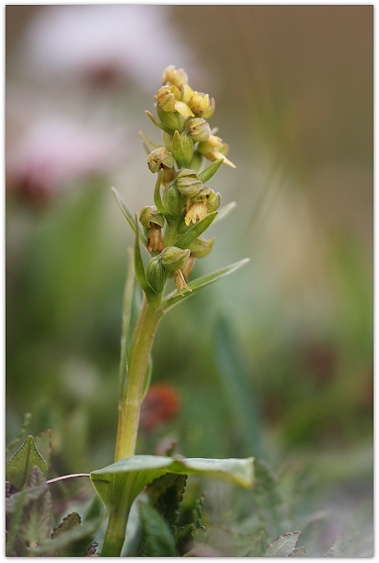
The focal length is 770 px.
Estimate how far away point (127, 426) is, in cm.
13.8
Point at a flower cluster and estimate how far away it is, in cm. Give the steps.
Location: (179, 181)
Endpoints: (178, 290), (183, 71)
Size in the image = √((183 − 178)² + (290 − 71)²) = 219 px
True size ≈ 3.8 cm
Distance = focal length × true size ÷ size in the image = 770 × 3.8 ÷ 219 = 13.4 cm
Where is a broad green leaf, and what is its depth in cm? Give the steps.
Location: (157, 467)
Endpoints: (92, 481), (252, 465)
Size in the image = √((252 − 92)² + (481 − 465)²) = 161 px
True size ≈ 2.7 cm
Distance = focal length × true size ÷ size in the image = 770 × 2.7 ÷ 161 = 12.9 cm
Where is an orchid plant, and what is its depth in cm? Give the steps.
Location: (161, 294)
Endpoints: (102, 555), (202, 95)
Size in the image = √((202 − 102)² + (555 − 95)²) = 471 px
True size ≈ 8.3 cm
Distance = focal length × true size ÷ size in the image = 770 × 8.3 ÷ 471 = 13.6 cm
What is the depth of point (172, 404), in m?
0.198
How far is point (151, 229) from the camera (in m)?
0.134
